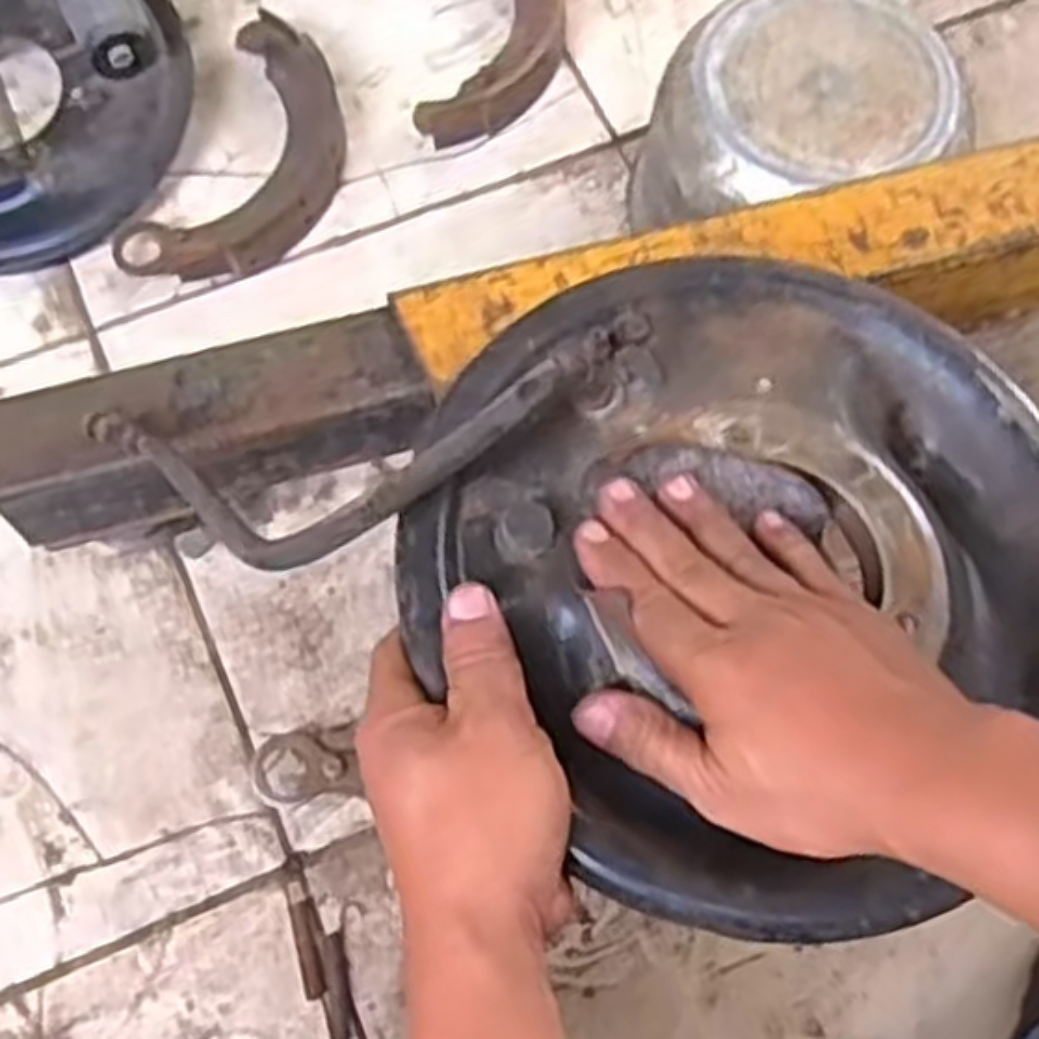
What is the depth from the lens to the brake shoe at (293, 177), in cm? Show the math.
Opposite edges: (279, 17), (128, 275)
Actual size across the line of sight ≈ 21.8 cm
Apparent size = √((279 − 128)² + (275 − 17)²) = 299 px
Focal length ≈ 1230 px
Depth = focal length × actual size ÷ apparent size = 1230 × 21.8 ÷ 299 = 89.7 cm
